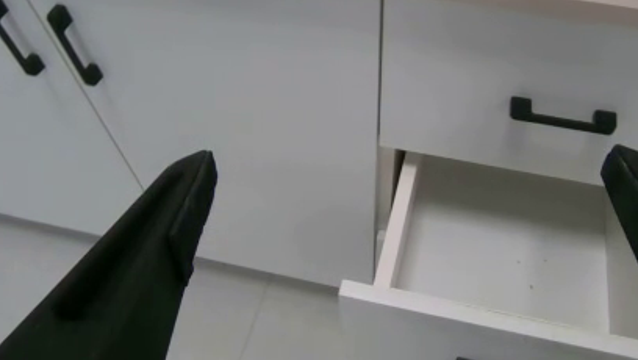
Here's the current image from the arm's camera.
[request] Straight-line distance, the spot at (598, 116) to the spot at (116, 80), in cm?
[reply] 54.5 cm
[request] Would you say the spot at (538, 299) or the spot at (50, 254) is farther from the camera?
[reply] The spot at (50, 254)
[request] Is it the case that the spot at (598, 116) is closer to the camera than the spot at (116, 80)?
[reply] Yes
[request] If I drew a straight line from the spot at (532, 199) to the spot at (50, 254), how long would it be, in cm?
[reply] 99.4 cm
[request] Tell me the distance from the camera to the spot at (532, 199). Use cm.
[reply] 73.5 cm
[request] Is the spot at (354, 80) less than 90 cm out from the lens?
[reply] Yes
